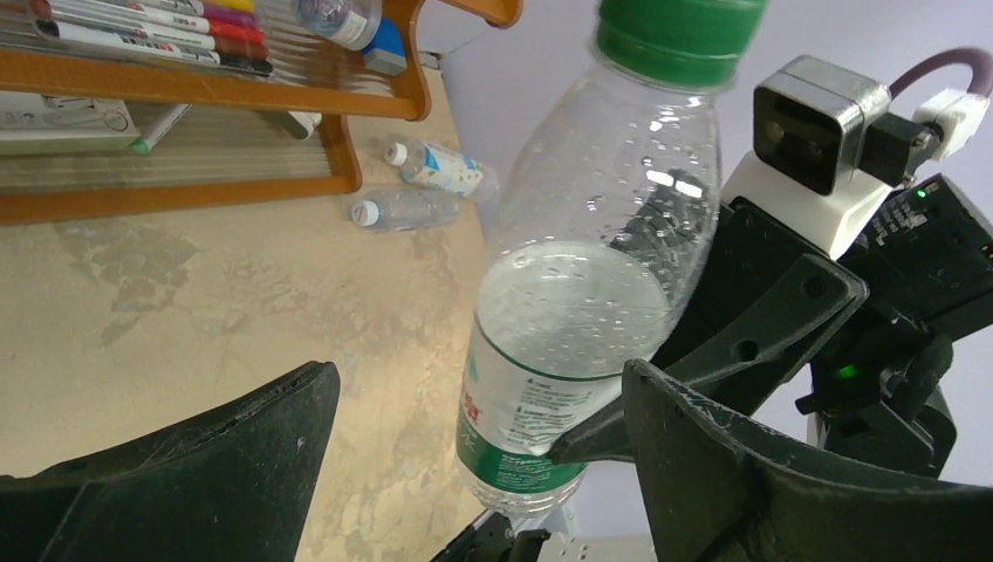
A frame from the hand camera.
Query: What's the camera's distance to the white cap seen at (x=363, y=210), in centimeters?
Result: approximately 63.1 cm
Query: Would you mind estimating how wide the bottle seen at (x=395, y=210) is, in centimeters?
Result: approximately 5.3 cm
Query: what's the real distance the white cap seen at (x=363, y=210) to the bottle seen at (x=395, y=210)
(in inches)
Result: approximately 1.5 in
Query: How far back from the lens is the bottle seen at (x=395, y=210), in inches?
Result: approximately 25.4 in
